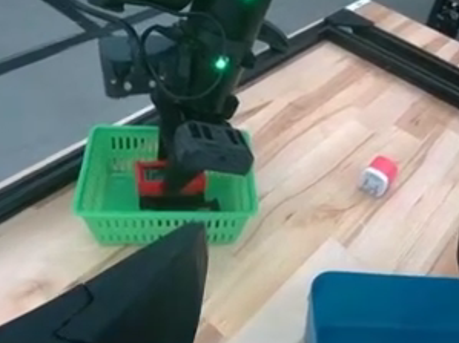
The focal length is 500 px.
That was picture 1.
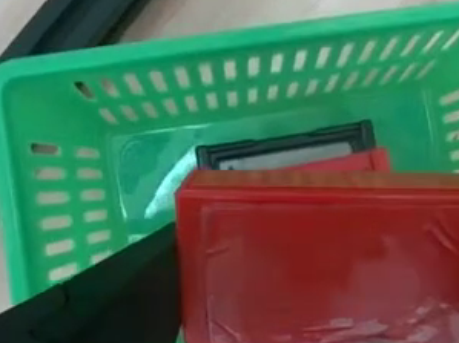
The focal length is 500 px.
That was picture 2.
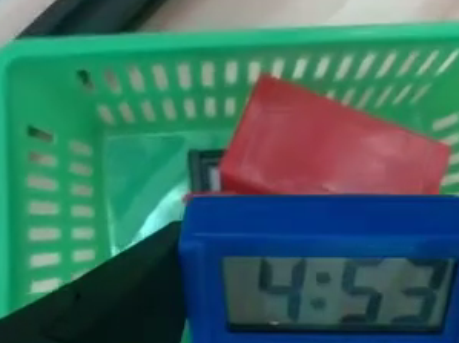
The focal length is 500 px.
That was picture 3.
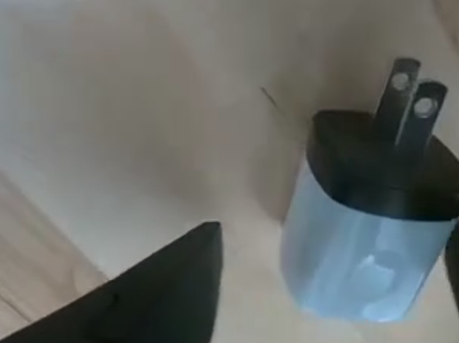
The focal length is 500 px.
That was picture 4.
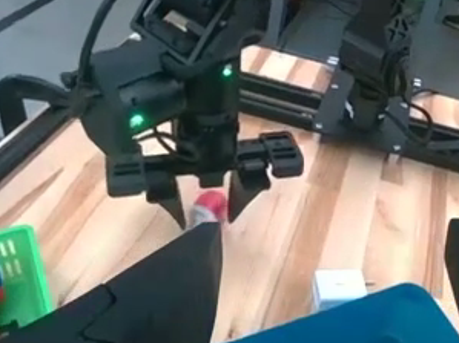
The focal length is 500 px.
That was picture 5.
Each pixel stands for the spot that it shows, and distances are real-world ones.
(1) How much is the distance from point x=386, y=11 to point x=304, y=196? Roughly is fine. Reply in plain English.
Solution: A straight line from point x=386, y=11 to point x=304, y=196 would be 23 centimeters long.
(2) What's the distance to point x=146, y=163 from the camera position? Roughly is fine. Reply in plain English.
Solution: Relative to the camera, point x=146, y=163 sits at a depth of 47 centimeters.
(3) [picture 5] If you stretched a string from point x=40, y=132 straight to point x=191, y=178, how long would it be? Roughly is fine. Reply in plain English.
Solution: The distance of point x=40, y=132 from point x=191, y=178 is about 19 centimeters.
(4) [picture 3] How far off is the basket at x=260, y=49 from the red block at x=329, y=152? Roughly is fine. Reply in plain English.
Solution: A string stretched from the red block at x=329, y=152 to the basket at x=260, y=49 would measure 4 centimeters.
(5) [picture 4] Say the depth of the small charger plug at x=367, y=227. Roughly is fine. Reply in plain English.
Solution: From where the picture was taken, the small charger plug at x=367, y=227 is about 9 centimeters away.
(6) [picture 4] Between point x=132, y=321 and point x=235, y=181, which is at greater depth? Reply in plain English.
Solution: From the camera's viewpoint, the farther of point x=132, y=321 and point x=235, y=181 is point x=235, y=181.
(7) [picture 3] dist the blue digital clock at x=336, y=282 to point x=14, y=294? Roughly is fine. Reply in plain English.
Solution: Measured point to point, the blue digital clock at x=336, y=282 and point x=14, y=294 are 8 centimeters apart.
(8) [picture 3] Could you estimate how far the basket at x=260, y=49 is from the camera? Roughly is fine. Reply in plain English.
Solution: The depth at the basket at x=260, y=49 is 14 centimeters.
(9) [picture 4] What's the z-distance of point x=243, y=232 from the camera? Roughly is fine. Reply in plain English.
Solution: From the lens, point x=243, y=232 is about 12 centimeters away.
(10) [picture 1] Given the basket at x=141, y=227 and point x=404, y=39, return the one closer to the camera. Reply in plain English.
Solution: Measured from the camera, the closer of the basket at x=141, y=227 and point x=404, y=39 is the basket at x=141, y=227.
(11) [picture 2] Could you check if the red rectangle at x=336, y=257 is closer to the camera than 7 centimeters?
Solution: Nope.
